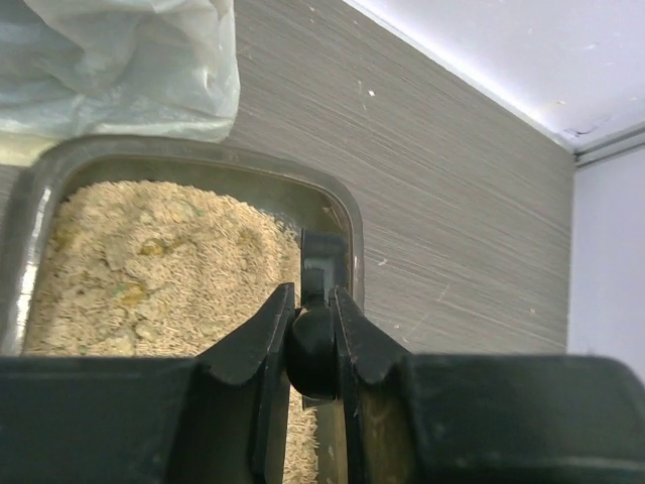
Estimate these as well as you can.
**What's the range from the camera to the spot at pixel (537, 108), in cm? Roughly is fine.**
63 centimeters

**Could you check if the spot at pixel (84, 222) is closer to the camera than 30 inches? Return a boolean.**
true

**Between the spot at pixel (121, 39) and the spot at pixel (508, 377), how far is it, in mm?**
275 millimeters

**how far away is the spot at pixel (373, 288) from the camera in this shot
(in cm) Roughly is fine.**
43 centimeters

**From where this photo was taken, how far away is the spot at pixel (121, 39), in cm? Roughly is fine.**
23 centimeters

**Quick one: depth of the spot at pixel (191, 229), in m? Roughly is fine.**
0.35 meters

